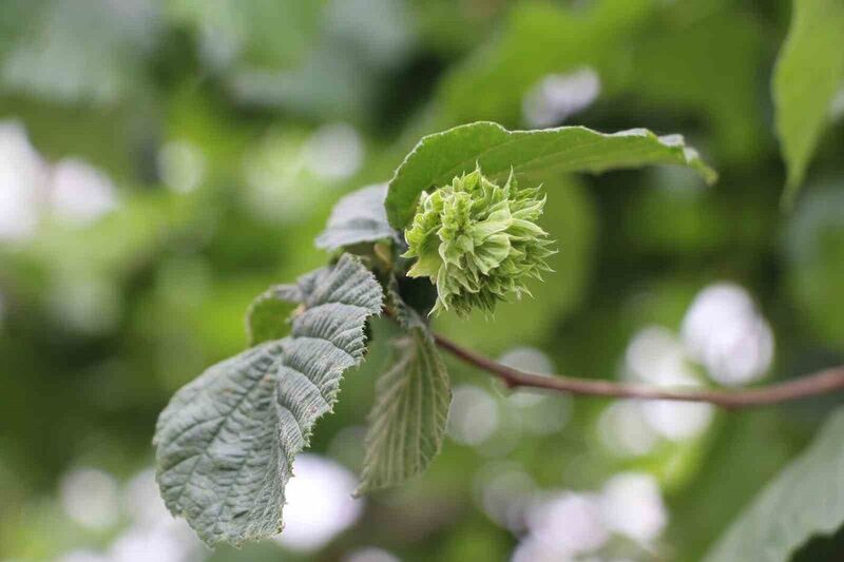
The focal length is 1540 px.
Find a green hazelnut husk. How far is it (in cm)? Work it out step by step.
Location: (478, 241)
Edge pixels: (408, 275), (544, 204)
Size in the image = √((544 − 408)² + (275 − 204)²) = 153 px
Physical size ≈ 4.2 cm
Depth = focal length × physical size ÷ size in the image = 1540 × 4.2 ÷ 153 = 42.3 cm
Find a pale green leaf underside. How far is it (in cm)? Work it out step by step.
Location: (528, 156)
Edge pixels: (398, 169), (692, 150)
Size in the image = √((692 − 398)² + (169 − 150)²) = 295 px
Physical size ≈ 8.5 cm
Depth = focal length × physical size ÷ size in the image = 1540 × 8.5 ÷ 295 = 44.4 cm
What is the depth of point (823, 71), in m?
0.57
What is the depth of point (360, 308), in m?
0.43
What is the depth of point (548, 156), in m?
0.45
